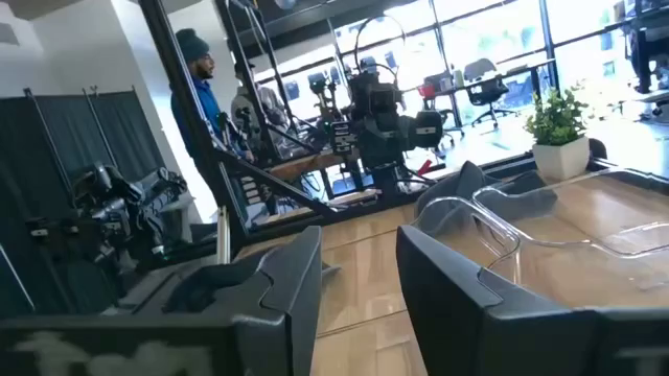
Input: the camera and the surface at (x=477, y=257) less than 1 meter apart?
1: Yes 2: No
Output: 1
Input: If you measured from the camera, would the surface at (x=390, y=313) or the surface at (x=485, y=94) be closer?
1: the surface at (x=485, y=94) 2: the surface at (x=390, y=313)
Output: 2
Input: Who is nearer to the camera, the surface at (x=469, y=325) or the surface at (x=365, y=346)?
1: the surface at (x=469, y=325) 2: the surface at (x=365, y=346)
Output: 1
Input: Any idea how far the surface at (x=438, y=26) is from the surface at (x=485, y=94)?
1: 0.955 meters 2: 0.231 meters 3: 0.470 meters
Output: 1
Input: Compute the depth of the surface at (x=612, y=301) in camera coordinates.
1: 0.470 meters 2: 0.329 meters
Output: 2
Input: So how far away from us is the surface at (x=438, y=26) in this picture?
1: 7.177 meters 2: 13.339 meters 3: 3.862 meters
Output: 3
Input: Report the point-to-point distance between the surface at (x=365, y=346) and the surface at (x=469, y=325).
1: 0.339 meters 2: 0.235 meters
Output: 1
